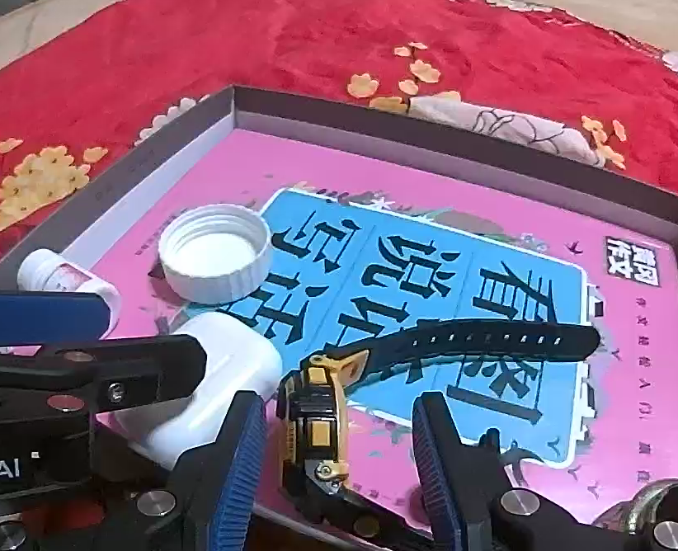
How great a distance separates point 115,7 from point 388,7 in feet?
1.060

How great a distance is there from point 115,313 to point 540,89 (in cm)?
37.0

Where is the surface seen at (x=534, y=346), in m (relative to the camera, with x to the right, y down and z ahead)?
(0.079, 0.029, 0.193)

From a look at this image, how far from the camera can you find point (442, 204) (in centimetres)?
27.1

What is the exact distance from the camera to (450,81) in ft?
1.231

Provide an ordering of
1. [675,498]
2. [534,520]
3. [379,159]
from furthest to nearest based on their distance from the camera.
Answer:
[379,159], [675,498], [534,520]

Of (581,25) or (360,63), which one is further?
(581,25)

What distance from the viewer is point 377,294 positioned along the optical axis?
0.726 ft

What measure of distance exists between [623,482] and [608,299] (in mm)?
97

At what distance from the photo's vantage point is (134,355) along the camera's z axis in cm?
12.2

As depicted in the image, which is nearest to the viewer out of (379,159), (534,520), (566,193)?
(534,520)

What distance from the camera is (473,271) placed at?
23.4 centimetres

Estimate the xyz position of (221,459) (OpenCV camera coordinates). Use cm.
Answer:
(-2.2, 3.4, 8.9)

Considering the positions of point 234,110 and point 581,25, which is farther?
point 581,25

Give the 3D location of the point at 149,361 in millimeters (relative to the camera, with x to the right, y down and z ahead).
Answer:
(-50, 23, 127)

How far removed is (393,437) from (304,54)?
0.331m

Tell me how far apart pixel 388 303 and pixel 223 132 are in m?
0.174

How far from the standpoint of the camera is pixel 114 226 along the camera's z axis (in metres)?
0.245

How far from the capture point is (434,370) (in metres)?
0.193

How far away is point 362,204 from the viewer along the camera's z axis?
27.0 cm

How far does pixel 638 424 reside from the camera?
0.173 metres

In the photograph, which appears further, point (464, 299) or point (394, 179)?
point (394, 179)

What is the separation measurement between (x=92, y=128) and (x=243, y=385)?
0.827 ft
